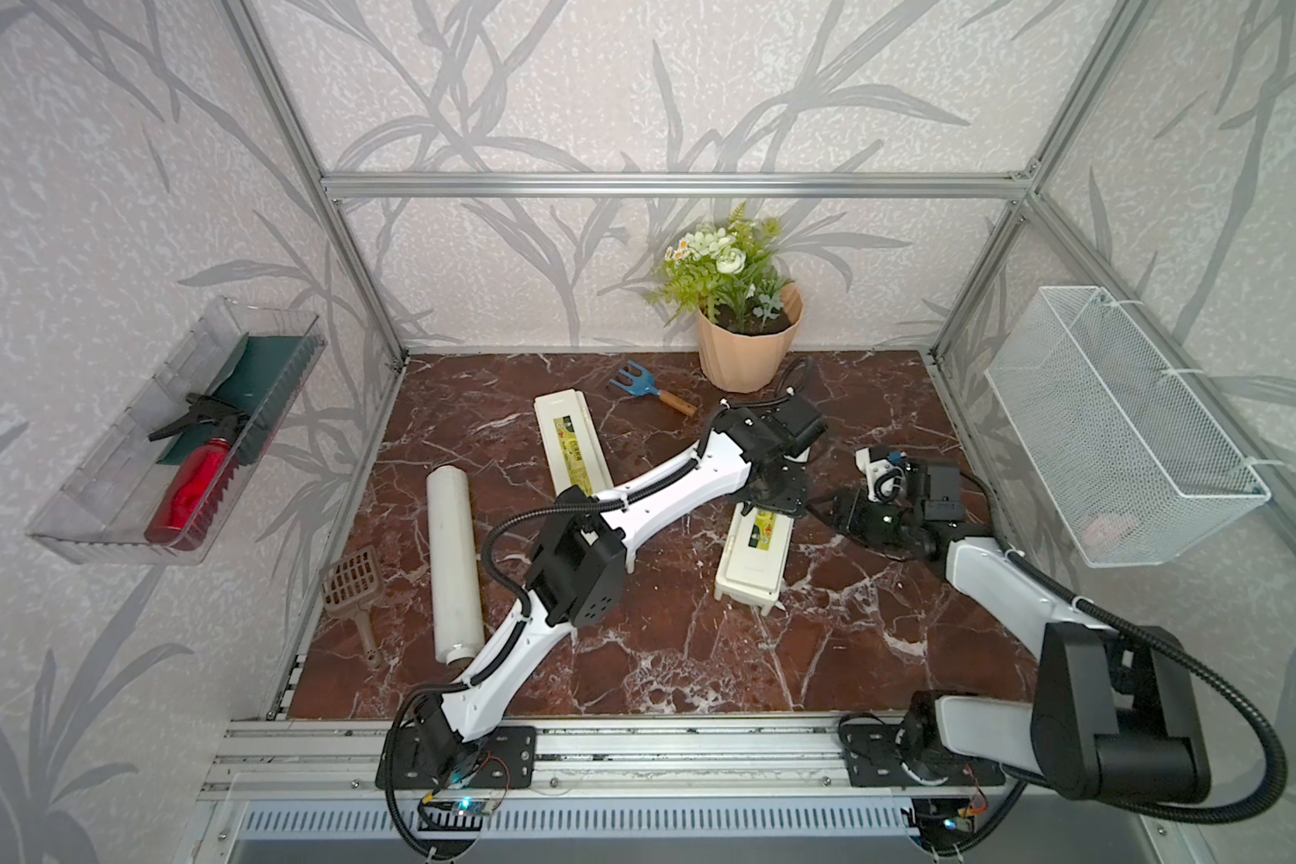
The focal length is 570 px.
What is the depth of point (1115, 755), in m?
0.418
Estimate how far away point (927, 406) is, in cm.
114.4
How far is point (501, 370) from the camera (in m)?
1.204
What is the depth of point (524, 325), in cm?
122.4
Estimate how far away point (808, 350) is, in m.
1.231
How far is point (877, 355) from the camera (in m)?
1.225
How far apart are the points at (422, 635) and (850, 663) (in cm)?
63.6
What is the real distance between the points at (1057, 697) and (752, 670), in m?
0.446
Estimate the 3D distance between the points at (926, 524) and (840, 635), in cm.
27.4
